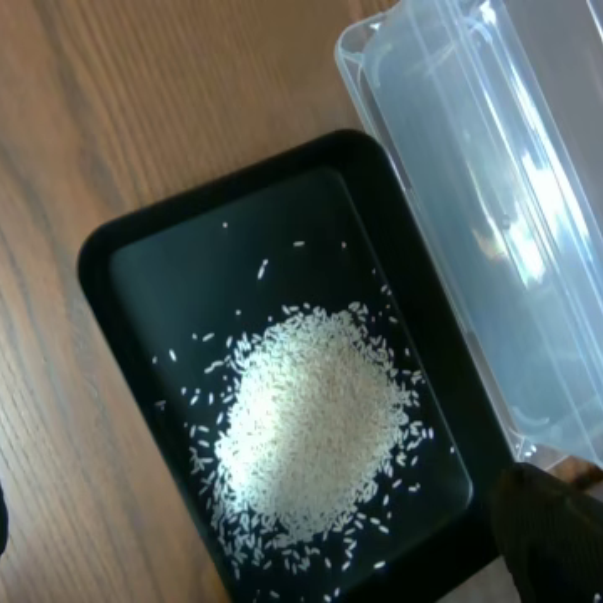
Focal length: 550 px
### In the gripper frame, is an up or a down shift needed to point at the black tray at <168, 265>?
down

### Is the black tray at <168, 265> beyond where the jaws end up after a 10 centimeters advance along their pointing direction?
yes

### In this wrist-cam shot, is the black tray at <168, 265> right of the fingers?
no

